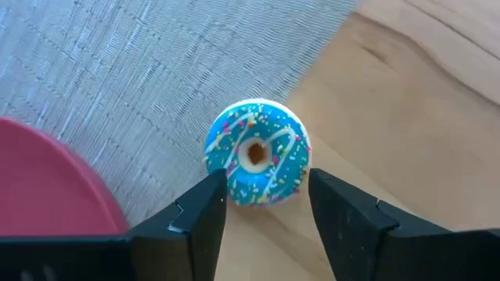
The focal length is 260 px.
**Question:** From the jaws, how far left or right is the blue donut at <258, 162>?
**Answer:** 7 millimetres left

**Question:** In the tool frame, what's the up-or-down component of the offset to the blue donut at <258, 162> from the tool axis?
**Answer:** 6 millimetres up

